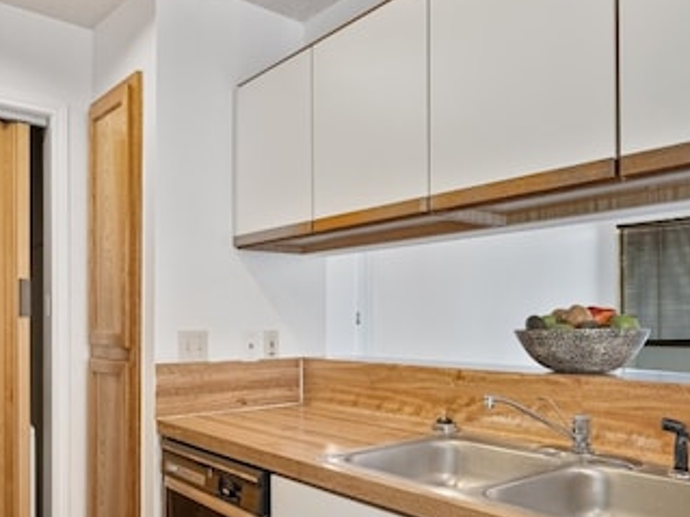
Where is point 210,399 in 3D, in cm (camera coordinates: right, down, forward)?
(-48, 51, 218)

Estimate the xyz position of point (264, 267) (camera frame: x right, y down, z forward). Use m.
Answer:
(-0.31, 0.04, 2.41)

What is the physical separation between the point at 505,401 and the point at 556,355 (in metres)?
0.18

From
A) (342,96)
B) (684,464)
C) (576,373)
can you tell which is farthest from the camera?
(342,96)

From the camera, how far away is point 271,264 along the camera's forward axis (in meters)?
2.43

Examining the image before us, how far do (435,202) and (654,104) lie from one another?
55cm

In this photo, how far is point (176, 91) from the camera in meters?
2.24

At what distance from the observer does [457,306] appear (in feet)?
8.66

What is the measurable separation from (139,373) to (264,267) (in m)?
0.61

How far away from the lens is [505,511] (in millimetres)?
1094

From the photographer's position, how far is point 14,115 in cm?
246

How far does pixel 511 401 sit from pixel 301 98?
3.81ft

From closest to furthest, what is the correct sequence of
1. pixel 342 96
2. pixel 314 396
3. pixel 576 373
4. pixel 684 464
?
pixel 684 464 → pixel 576 373 → pixel 342 96 → pixel 314 396

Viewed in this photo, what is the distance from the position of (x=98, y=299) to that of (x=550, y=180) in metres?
1.75

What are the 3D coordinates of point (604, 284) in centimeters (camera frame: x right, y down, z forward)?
(100, 12, 255)

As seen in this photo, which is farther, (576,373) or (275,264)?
(275,264)

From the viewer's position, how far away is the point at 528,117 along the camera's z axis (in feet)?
4.98

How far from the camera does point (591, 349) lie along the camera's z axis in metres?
1.64

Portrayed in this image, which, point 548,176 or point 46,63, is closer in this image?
point 548,176

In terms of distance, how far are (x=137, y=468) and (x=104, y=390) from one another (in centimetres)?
38

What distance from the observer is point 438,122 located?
5.61 feet

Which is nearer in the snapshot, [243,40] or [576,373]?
[576,373]

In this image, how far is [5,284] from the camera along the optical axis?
7.78ft
